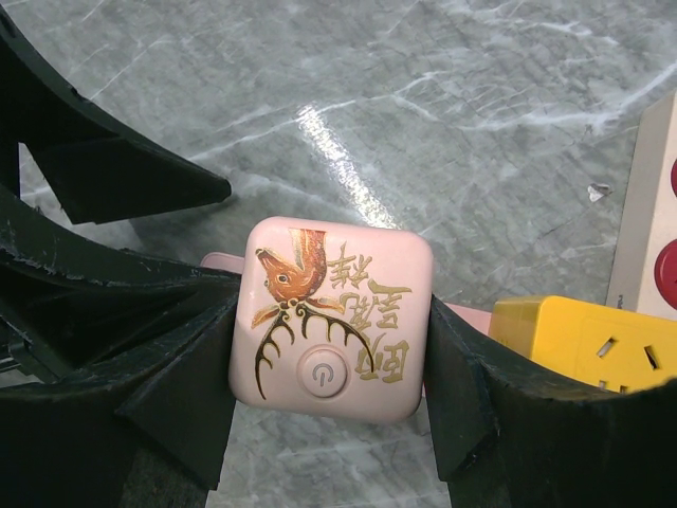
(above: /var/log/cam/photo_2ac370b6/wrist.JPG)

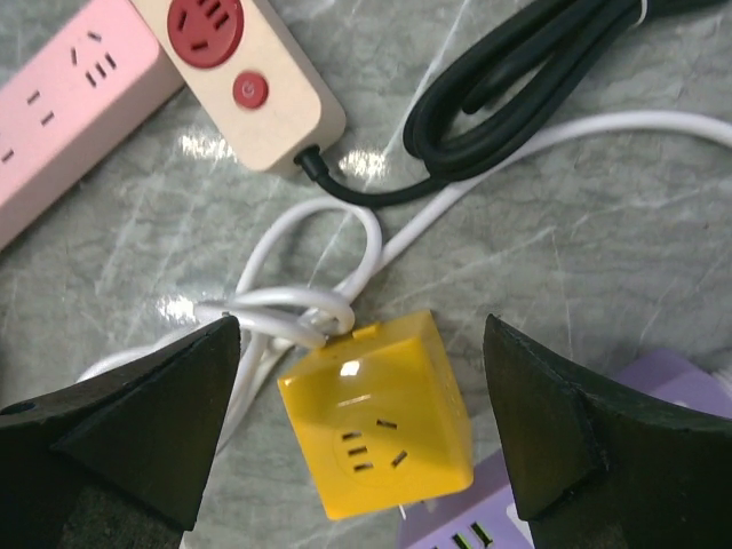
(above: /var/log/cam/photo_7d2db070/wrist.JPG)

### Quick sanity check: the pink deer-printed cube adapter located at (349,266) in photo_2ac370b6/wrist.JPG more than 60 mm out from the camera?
yes

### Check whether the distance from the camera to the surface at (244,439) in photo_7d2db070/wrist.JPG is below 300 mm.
yes

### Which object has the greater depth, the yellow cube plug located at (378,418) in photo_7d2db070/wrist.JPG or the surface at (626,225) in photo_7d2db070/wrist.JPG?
surface at (626,225) in photo_7d2db070/wrist.JPG

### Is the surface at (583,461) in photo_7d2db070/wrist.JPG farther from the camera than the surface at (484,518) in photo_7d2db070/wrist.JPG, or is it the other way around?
surface at (484,518) in photo_7d2db070/wrist.JPG

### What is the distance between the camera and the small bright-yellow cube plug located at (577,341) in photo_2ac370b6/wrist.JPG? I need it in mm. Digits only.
132

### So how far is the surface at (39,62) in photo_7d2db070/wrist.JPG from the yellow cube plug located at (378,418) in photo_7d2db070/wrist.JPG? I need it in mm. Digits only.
224

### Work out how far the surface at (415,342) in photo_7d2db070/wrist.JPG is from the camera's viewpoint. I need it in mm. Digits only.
159

